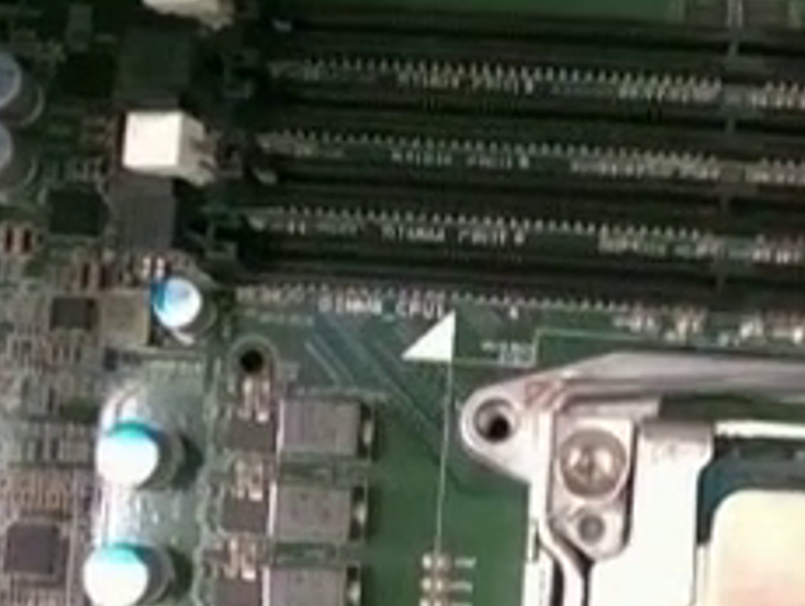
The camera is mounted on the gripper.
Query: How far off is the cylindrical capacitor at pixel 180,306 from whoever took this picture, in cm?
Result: 17.1 centimeters.
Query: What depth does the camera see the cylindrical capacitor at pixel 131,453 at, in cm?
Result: 17.0 centimeters.
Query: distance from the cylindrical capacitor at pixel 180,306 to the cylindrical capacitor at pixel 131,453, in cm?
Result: 1.9 centimeters.
